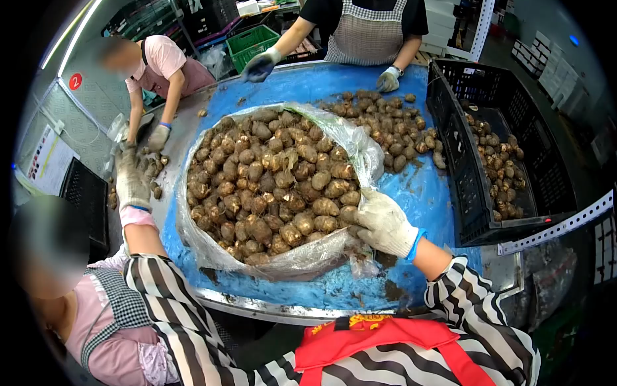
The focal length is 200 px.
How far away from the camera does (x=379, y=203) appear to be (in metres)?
0.356

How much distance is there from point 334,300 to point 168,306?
39.8 cm

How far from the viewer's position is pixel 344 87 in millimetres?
791

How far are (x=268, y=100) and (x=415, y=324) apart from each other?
955mm

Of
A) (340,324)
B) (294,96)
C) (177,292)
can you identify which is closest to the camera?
(177,292)

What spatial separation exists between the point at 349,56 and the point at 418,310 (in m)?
1.001

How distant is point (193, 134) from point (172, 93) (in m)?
0.258

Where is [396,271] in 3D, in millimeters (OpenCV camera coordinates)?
(230, 209, 473)

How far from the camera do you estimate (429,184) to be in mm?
545

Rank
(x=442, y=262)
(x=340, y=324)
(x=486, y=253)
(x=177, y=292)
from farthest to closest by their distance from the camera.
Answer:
(x=486, y=253) > (x=340, y=324) > (x=442, y=262) > (x=177, y=292)

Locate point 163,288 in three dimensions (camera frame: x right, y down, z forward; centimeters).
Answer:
(-20.9, 13.3, 21.0)

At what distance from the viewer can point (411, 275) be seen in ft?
1.505

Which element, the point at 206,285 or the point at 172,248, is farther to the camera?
the point at 172,248

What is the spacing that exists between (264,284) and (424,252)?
1.372ft

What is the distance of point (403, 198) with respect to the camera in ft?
1.815

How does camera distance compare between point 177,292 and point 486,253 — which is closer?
point 177,292

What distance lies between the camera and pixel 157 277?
21.3 cm

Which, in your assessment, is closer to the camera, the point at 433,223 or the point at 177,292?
the point at 177,292

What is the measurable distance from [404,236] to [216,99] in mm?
1098

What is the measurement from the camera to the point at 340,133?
47.4 cm

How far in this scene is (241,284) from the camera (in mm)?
521

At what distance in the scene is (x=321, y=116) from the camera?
499 mm

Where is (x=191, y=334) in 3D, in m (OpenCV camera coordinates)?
(-0.160, 0.185, 0.185)
